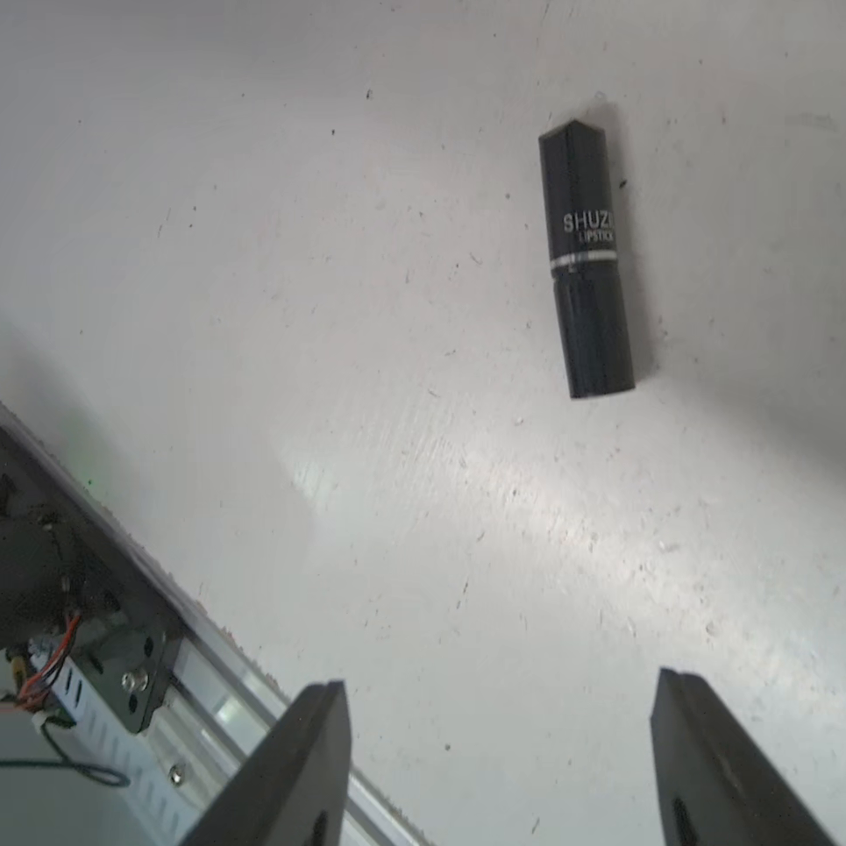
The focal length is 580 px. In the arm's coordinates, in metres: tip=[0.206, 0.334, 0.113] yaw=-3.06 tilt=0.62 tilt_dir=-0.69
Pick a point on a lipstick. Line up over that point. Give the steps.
Lipstick: at (585, 262)
Going straight down, the gripper lands at: (624, 526)
Gap right in the image ≈ -0.009 m
Gap up in the image ≈ 0.076 m
Image right, in the arm's axes = (cos(yaw), sin(yaw)) = (cos(-3.06), sin(-3.06)) = (-0.997, -0.082)
Image up, in the arm's axes = (-sin(yaw), cos(yaw)) = (0.082, -0.997)
Move = gap right · image right + gap up · image up = -0.009 · (-0.997, -0.082) + 0.076 · (0.082, -0.997) = (0.015, -0.075) m
Goal = tip + move = (0.206, 0.334) + (0.015, -0.075) = (0.221, 0.259) m
Distance to move = √(0.015² + (-0.075)²) = 0.076 m
Lined up already (within 0.02 m)? 0.076 ≥ 0.02, so no
